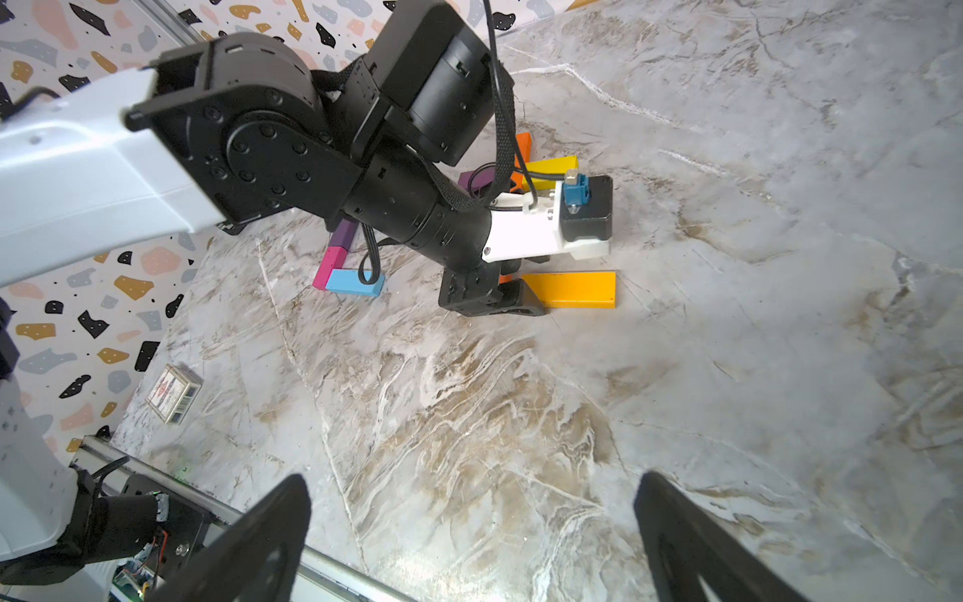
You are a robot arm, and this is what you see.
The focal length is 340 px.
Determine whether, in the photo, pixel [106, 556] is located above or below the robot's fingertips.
below
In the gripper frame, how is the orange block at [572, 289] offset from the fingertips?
90 millimetres to the right, 46 millimetres down, 226 millimetres forward
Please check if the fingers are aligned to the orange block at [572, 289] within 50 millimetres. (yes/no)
no
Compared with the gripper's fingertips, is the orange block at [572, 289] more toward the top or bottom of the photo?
top
